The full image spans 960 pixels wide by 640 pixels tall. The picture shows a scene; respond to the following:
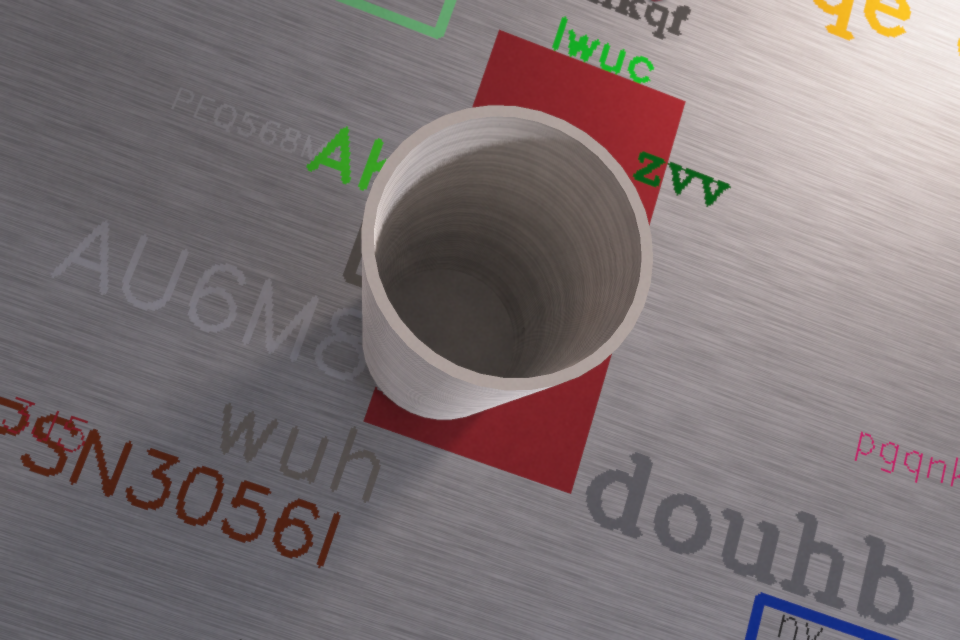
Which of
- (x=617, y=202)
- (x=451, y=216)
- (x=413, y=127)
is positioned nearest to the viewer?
(x=617, y=202)

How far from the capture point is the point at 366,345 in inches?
15.32

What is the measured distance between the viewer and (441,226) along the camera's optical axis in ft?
1.282

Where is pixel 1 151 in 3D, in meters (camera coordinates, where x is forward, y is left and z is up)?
(0.410, 0.149, 0.053)

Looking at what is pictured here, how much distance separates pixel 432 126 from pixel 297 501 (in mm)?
135

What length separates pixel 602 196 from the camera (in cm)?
34.3

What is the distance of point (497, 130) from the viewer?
1.108ft

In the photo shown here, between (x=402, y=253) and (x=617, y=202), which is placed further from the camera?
(x=402, y=253)

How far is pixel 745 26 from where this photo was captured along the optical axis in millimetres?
472

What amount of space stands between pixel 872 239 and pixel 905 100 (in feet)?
0.186

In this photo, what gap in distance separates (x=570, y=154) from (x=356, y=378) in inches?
4.50

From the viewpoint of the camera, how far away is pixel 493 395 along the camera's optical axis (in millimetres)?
328

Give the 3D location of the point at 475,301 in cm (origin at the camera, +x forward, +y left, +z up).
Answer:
(42.3, 0.1, 0.6)

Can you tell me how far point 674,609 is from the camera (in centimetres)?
41.5

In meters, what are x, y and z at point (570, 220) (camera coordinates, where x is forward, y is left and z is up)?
(0.363, -0.025, 0.027)

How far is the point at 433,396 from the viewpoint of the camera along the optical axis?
0.359 m

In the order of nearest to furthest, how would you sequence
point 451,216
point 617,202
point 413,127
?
point 617,202
point 451,216
point 413,127

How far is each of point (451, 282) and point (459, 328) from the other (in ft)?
0.050

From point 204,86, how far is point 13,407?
0.119 meters

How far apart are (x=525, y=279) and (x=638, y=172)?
0.073 meters

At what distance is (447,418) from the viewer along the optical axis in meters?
0.412

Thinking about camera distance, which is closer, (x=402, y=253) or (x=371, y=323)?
(x=371, y=323)

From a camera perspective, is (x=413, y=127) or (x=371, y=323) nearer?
(x=371, y=323)
